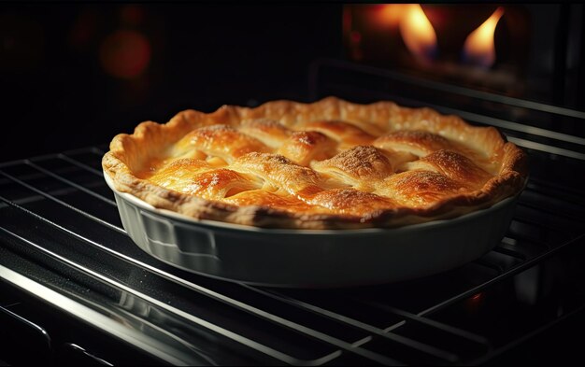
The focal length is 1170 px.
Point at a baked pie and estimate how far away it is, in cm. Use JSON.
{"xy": [316, 164], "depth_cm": 77.0}
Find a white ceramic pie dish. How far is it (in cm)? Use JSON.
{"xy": [311, 247], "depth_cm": 64.7}
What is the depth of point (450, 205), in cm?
66.1
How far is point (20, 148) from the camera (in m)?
0.885
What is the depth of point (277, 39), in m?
1.009
